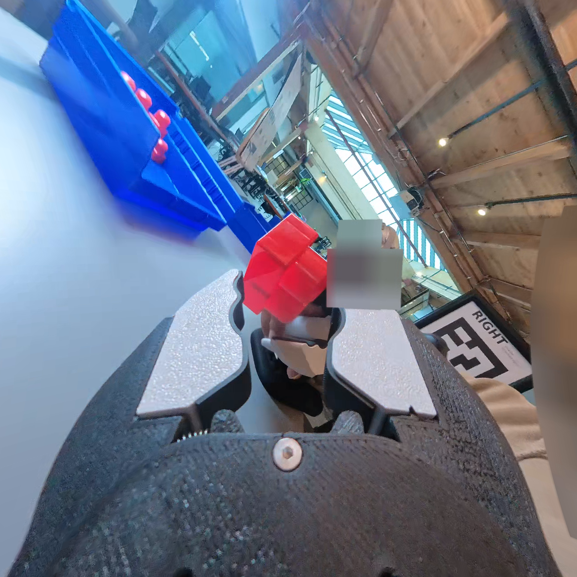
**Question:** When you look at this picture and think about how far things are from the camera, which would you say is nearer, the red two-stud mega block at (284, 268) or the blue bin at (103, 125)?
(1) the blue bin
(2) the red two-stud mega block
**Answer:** (2) the red two-stud mega block

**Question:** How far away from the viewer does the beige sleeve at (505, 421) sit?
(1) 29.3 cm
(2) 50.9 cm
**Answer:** (1) 29.3 cm

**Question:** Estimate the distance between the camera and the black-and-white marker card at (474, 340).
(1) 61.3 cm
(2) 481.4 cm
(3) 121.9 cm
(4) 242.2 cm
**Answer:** (1) 61.3 cm

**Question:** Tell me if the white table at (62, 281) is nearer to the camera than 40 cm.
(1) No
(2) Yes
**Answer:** (2) Yes

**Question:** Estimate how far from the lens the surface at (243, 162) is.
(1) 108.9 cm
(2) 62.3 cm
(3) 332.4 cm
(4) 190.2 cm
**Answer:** (1) 108.9 cm

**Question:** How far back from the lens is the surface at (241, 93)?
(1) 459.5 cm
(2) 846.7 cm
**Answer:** (1) 459.5 cm

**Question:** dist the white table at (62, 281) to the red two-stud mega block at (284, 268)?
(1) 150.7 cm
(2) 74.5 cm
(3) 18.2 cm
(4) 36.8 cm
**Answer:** (3) 18.2 cm

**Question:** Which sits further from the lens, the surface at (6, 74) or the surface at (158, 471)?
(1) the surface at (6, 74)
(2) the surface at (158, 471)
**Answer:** (1) the surface at (6, 74)

